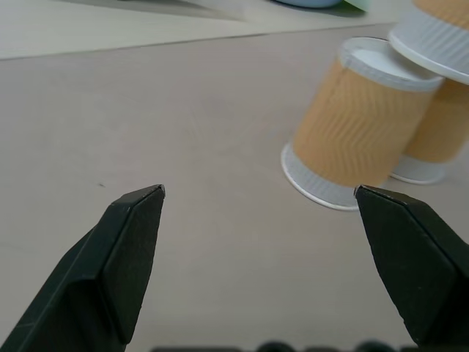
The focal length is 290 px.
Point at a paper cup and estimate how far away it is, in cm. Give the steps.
Location: (360, 122)
Endpoints: (315, 201), (398, 54)
Span in the image = √((398 - 315)² + (201 - 54)²) = 169 px
True span ≈ 9.5 cm
Distance from the camera = focal length × true span / span in the image = 290 × 9.5 / 169 = 16.3 cm
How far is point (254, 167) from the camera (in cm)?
19.1
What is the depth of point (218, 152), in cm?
19.6
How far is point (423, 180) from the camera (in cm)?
21.1
